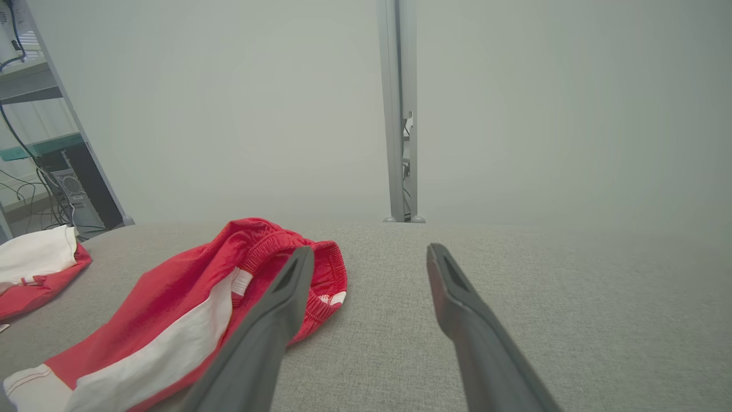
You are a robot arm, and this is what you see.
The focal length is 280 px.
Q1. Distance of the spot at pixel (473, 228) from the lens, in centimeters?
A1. 41.2 cm

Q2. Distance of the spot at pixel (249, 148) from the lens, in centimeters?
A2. 75.9 cm

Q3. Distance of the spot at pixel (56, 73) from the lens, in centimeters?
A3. 77.4 cm

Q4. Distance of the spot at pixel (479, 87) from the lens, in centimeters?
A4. 57.6 cm

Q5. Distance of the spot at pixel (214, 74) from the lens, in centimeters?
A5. 68.5 cm

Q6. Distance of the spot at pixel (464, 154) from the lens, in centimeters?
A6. 64.7 cm

